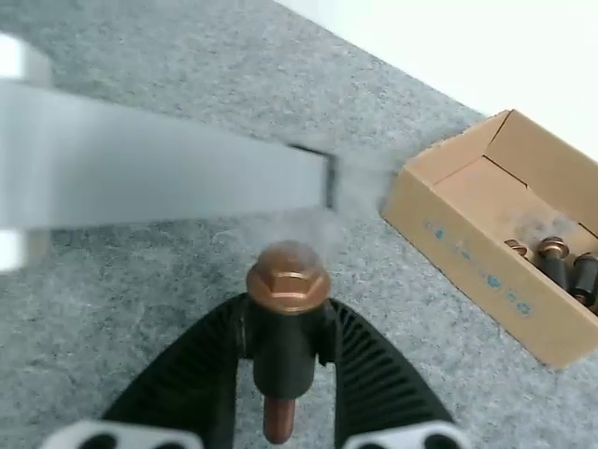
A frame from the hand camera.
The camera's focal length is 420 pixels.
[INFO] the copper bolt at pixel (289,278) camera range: 0.109 m
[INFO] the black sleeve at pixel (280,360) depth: 0.115 m
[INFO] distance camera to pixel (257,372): 0.121 m
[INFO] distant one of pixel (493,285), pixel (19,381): pixel (493,285)
